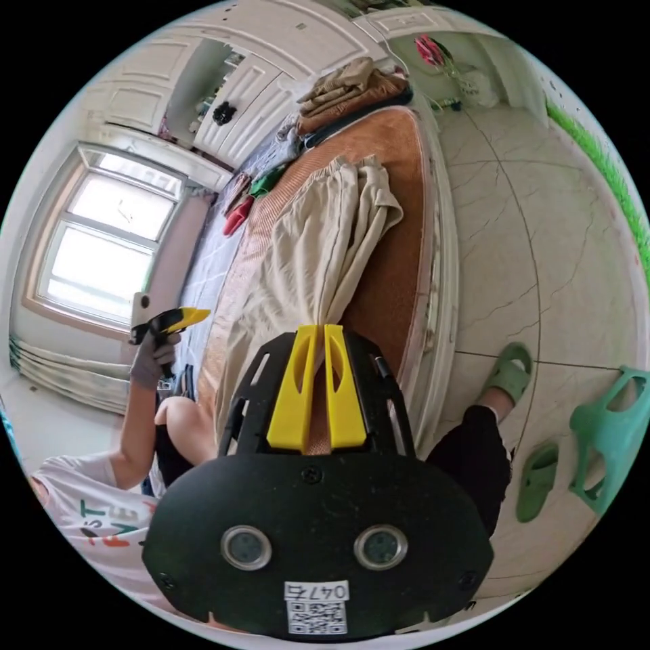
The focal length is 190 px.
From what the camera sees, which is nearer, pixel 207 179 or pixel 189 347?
pixel 189 347

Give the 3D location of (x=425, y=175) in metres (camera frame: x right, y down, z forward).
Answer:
(0.149, -0.227, 0.202)

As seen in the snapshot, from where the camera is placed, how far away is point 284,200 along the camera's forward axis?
471 millimetres

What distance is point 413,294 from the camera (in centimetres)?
18.5

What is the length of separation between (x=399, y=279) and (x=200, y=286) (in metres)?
1.18

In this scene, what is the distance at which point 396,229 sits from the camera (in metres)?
0.21

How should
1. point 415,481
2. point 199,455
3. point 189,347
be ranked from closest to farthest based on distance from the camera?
point 415,481, point 199,455, point 189,347

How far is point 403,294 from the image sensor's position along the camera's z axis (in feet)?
0.63

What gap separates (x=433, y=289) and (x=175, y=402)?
2.071 feet

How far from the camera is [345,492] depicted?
1.57 inches

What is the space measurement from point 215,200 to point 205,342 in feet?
6.55

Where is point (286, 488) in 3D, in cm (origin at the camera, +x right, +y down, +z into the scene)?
(-1.0, 4.4, 4.1)

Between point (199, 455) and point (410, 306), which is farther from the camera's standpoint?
point (199, 455)

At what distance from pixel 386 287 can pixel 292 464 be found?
197 millimetres

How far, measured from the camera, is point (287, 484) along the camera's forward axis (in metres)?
0.04

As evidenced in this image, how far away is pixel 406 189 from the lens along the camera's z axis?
8.40 inches

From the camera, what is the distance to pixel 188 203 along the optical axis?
4.979ft

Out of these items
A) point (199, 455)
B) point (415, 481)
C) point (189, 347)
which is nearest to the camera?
point (415, 481)

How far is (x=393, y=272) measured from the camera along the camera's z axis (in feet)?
0.67

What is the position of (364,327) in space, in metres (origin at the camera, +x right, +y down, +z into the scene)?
(0.045, -0.002, 0.211)

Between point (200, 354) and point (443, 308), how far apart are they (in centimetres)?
79.8

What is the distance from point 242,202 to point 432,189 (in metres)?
0.80

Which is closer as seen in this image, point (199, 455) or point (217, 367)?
point (199, 455)
